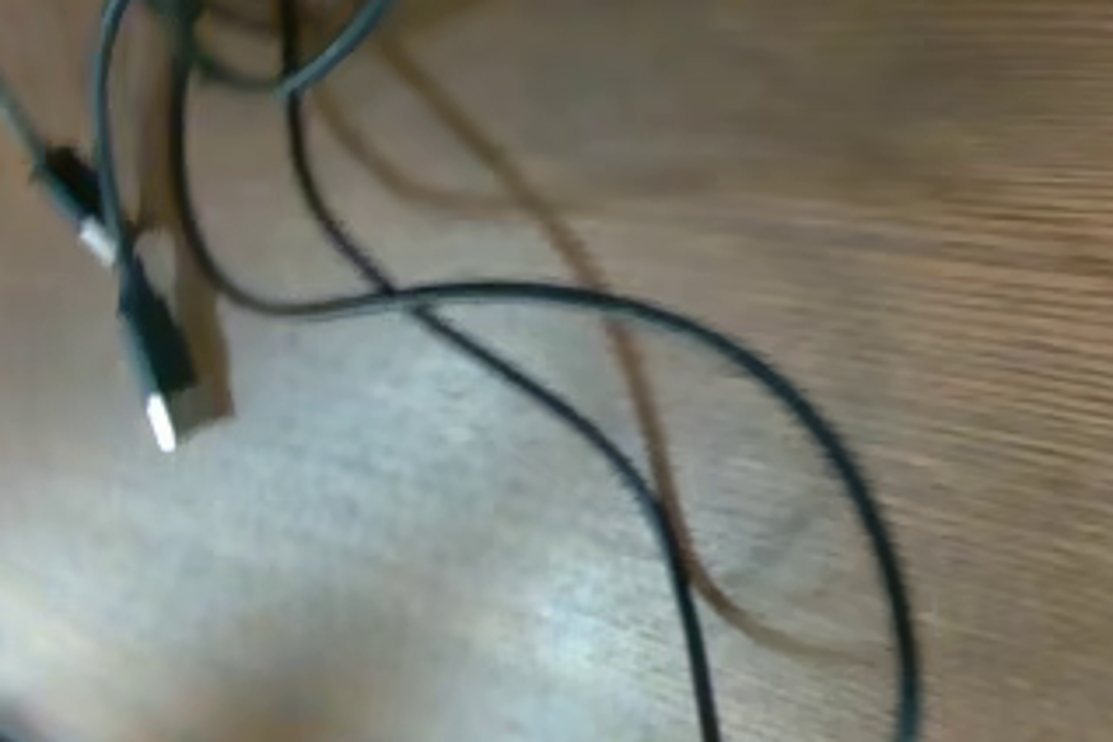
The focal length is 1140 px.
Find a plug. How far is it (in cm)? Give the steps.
Pixel: (68, 176)
Endpoints: (47, 156), (117, 243)
Size in the image = √((117 − 47)² + (243 − 156)²) = 112 px
Actual size ≈ 2.8 cm
Depth = focal length × actual size ÷ size in the image = 1140 × 2.8 ÷ 112 = 28.5 cm
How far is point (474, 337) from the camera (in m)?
0.236
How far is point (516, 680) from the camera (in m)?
0.263
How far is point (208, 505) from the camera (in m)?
0.316
